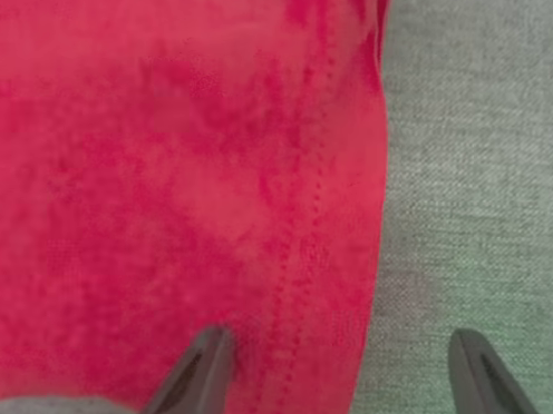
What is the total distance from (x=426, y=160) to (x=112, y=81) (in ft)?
0.218

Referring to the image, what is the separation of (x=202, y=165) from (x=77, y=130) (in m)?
0.026

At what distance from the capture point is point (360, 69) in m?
0.115

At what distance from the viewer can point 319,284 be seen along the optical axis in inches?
4.30

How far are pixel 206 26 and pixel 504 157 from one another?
0.068m

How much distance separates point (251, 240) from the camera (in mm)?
111

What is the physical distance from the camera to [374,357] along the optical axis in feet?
0.374

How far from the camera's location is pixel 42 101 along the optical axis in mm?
119

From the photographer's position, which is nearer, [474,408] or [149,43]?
[474,408]

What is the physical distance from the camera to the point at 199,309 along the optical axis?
0.111 meters

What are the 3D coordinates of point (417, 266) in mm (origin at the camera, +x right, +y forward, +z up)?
(30, 116, -13)

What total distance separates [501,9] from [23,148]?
0.106 meters

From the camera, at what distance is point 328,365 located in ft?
0.355

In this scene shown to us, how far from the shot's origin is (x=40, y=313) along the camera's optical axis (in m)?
0.113

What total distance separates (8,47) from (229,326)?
72 millimetres

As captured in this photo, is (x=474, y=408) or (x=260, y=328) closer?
(x=474, y=408)

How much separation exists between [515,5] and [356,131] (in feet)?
0.163

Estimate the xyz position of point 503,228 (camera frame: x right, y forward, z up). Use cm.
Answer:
(5.0, 11.7, -0.4)

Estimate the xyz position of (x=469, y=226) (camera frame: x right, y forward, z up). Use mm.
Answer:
(42, 117, -4)

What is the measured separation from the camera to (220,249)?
0.111m

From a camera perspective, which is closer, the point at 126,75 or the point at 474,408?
the point at 474,408
